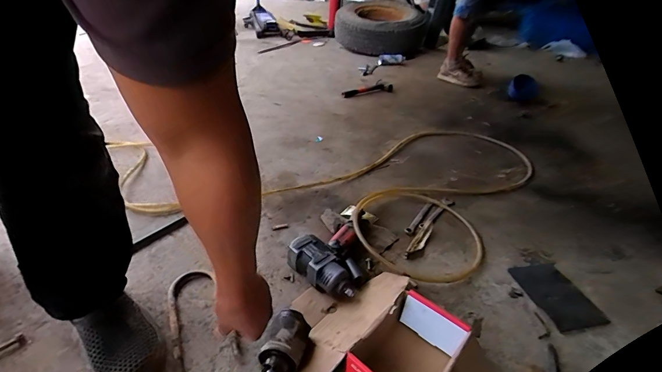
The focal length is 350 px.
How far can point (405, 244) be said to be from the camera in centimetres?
90.9

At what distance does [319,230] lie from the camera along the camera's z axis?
3.068 feet

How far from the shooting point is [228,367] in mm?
613

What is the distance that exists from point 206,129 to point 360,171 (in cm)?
93.1

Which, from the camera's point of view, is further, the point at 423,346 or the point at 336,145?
the point at 336,145

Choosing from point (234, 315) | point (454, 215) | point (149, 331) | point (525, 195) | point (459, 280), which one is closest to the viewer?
point (234, 315)

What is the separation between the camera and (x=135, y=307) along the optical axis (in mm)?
657

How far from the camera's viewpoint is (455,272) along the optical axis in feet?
2.763

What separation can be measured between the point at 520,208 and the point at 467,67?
1.657 m

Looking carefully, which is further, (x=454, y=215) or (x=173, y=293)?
(x=454, y=215)

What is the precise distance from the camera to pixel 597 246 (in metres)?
0.976

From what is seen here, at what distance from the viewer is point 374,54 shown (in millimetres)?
2464

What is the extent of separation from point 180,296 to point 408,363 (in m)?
0.474

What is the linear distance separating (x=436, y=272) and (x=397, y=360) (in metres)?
0.240

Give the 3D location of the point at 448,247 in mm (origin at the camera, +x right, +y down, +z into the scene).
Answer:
(308, 162, 916)

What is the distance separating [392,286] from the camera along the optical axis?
0.743 metres

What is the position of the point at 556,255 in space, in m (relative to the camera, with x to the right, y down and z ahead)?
(0.611, 0.188, 0.946)

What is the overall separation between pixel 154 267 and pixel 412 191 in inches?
29.33

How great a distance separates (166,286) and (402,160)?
2.884 ft

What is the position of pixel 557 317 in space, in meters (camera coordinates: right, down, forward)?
(0.501, 0.290, 0.773)

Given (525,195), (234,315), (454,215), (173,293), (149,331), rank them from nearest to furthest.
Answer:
(234,315)
(149,331)
(173,293)
(454,215)
(525,195)

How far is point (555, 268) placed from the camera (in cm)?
89.3

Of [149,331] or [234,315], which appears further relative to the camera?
[149,331]
